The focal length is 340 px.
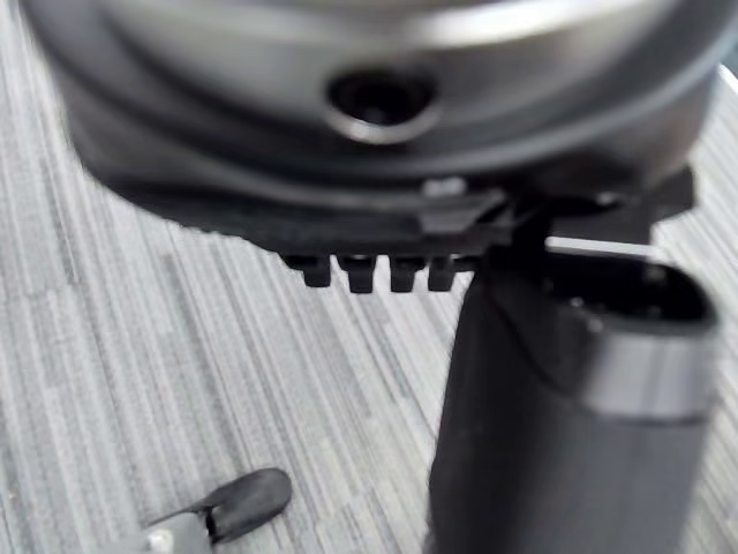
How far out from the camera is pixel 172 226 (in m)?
0.57

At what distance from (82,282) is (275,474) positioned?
40.1 cm

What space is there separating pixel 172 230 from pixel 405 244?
2.027ft

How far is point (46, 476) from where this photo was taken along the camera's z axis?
43.1cm

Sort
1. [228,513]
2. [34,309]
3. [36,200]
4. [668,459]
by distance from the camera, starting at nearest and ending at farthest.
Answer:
1. [668,459]
2. [228,513]
3. [34,309]
4. [36,200]

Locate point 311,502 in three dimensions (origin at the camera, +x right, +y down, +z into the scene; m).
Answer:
(-0.107, 0.299, 0.512)

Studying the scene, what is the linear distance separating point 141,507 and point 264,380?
215mm

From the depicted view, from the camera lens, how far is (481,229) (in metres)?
0.06

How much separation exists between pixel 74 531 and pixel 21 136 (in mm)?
598

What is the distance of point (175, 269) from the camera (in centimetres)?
55.0

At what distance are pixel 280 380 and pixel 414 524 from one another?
0.31m

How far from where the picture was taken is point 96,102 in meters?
0.05

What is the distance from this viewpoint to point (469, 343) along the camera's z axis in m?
0.06

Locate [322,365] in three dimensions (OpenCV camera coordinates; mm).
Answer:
(-104, 109, 575)

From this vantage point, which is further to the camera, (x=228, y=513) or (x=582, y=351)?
(x=228, y=513)

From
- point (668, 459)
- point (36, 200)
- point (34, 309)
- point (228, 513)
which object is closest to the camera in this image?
point (668, 459)

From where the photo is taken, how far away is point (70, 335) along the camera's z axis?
0.48 m

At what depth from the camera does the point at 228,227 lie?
62 mm

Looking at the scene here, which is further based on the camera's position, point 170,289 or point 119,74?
point 170,289

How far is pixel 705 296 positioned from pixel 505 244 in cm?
3.0

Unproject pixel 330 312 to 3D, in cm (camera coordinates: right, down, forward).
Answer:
(-9.6, 2.1, 60.7)

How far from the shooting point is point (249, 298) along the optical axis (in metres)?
0.57
